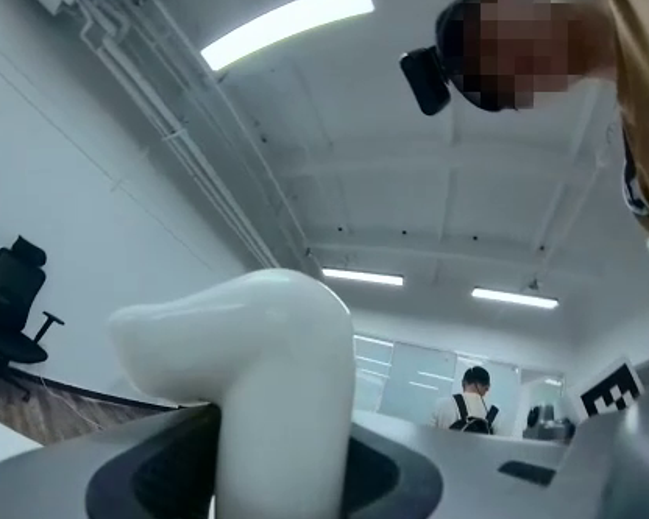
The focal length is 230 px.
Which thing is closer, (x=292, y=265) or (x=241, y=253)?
(x=241, y=253)

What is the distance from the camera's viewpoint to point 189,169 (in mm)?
2308

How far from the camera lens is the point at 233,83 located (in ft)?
7.891

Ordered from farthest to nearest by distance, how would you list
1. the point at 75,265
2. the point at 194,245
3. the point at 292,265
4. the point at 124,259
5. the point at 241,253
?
the point at 292,265 > the point at 241,253 > the point at 194,245 > the point at 124,259 > the point at 75,265

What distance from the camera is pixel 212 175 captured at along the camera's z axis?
7.812 feet

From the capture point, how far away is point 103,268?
1657mm

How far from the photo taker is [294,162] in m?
3.301

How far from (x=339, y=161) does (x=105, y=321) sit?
11.142 ft

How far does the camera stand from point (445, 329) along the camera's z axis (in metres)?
4.007

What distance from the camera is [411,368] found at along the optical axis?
3755 mm

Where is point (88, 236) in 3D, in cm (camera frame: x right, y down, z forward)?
(-215.2, -31.1, 150.4)

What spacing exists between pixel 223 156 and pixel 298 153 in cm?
102.2

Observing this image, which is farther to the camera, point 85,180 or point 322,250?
point 322,250

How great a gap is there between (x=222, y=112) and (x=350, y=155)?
165.8 centimetres

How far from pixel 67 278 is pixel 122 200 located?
0.977 meters

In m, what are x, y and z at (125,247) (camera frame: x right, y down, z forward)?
(-2.029, -0.200, 1.891)

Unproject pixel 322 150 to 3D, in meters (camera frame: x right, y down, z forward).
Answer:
(0.011, -1.448, 3.080)

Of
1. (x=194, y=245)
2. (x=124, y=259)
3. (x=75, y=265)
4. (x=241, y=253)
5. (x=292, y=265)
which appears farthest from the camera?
(x=292, y=265)

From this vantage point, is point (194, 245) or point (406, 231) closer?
point (194, 245)

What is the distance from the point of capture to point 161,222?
231.7cm

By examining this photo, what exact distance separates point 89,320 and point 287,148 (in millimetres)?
3203

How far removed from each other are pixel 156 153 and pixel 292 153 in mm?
1777

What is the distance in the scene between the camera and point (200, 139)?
2.544m
